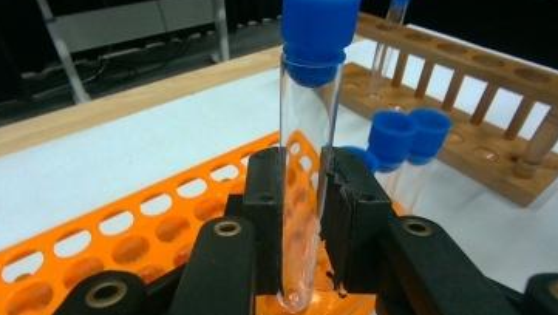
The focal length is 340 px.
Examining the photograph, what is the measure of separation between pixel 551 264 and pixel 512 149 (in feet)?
0.344

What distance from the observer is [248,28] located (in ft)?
7.777

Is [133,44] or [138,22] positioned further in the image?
[133,44]

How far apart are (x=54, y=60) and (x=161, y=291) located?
2.161 meters

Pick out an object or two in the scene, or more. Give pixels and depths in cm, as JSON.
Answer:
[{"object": "wooden rack", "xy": [484, 94], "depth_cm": 29.6}]

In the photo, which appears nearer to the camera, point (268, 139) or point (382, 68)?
point (268, 139)

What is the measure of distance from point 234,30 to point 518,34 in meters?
1.891

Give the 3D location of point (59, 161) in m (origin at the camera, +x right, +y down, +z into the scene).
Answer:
(-0.194, 0.003, 0.290)

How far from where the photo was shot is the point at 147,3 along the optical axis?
1530 millimetres

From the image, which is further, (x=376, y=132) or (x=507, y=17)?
(x=507, y=17)

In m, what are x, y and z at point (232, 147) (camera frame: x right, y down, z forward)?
(-0.043, -0.009, 0.307)

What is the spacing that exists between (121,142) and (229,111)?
0.111 meters

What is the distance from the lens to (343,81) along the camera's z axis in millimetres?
379

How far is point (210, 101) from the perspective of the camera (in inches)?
14.65

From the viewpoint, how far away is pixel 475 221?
0.242 meters

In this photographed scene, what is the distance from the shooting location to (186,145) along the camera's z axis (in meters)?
0.309

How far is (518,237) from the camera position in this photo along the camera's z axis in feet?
0.762

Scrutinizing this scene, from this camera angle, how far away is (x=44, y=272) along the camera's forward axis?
0.152m
